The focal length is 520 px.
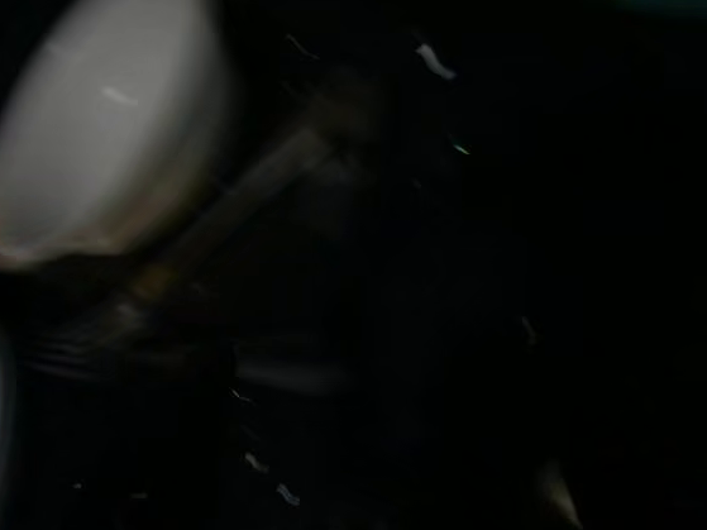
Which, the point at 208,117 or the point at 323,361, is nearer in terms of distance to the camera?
the point at 323,361

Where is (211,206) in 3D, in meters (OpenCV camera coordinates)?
(-0.064, -0.026, 0.230)

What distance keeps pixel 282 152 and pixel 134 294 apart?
99 millimetres

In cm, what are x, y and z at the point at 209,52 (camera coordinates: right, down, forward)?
(-5.9, -8.6, 20.6)

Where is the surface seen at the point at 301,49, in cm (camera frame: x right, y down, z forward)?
(-2.4, -9.9, 23.4)

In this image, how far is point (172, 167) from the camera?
205 millimetres

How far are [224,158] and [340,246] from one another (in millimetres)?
84

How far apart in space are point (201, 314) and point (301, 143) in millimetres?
82

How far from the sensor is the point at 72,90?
0.897 feet

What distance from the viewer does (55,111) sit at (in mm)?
273

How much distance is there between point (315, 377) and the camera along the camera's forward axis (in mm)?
170

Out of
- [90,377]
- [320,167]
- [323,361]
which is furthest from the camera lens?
[90,377]

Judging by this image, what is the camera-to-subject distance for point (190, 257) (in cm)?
22.7

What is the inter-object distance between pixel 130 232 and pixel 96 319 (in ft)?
0.188

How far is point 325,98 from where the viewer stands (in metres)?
0.213

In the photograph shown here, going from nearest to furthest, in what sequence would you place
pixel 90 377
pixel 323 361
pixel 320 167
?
1. pixel 323 361
2. pixel 320 167
3. pixel 90 377

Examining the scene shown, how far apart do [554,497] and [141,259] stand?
214mm

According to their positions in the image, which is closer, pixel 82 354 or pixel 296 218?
pixel 296 218

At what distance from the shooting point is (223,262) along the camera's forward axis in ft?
0.708

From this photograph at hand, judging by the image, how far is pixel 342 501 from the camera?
0.149m

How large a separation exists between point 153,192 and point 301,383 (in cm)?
10.0

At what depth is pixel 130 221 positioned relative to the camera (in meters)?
0.216

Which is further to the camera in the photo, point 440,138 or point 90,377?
point 90,377
